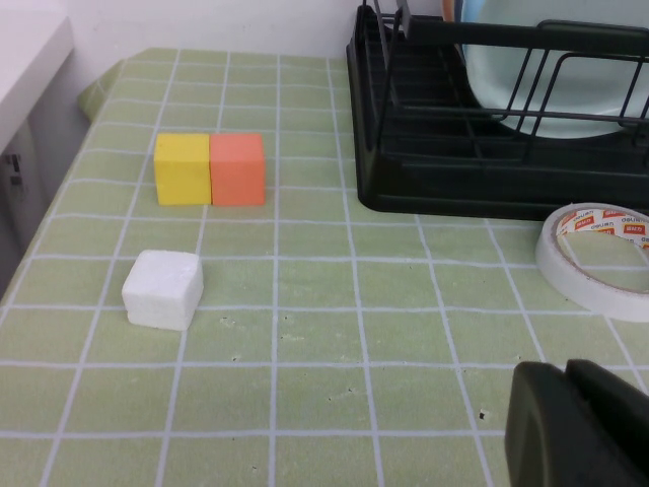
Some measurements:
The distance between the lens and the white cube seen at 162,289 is 331 mm.
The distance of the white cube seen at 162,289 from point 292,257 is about 98 mm.
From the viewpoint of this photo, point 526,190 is 437 mm away.
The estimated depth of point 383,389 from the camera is 321 mm.
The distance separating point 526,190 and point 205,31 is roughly 390 mm.
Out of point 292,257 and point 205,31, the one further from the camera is point 205,31.
